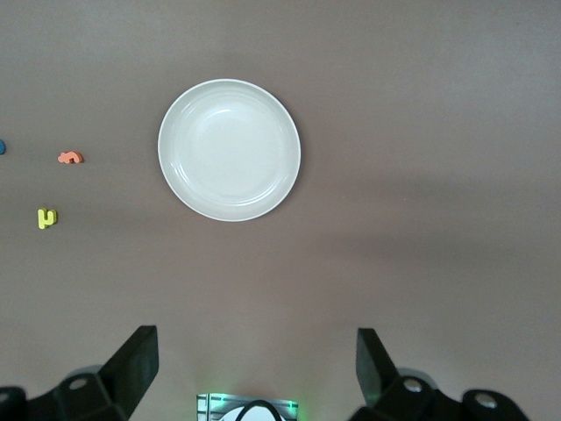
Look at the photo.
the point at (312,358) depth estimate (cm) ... 61.8
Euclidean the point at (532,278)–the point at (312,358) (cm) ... 39.7
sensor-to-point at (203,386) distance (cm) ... 64.6
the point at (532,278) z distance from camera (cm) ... 55.6
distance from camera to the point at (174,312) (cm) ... 59.0
